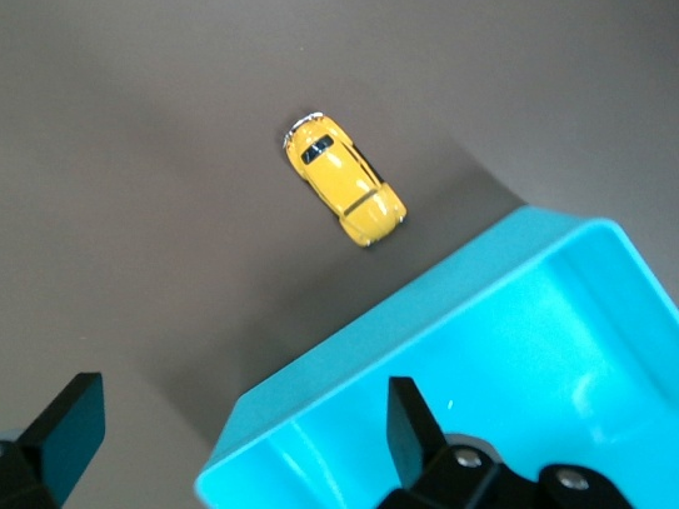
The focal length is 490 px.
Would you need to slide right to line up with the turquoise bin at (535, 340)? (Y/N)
Y.
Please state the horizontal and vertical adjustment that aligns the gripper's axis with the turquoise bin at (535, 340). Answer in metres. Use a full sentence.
In gripper coordinates, pointing the fingers straight at the turquoise bin at (535, 340) calls for a shift of 0.22 metres right and 0.07 metres down.
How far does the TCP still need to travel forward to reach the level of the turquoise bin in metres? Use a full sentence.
Along the tool axis, the turquoise bin sits beyond the tool tip by 0.22 metres.
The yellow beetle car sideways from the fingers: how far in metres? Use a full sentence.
I need to move sideways to line up with the yellow beetle car, and the move is 0.04 metres right.
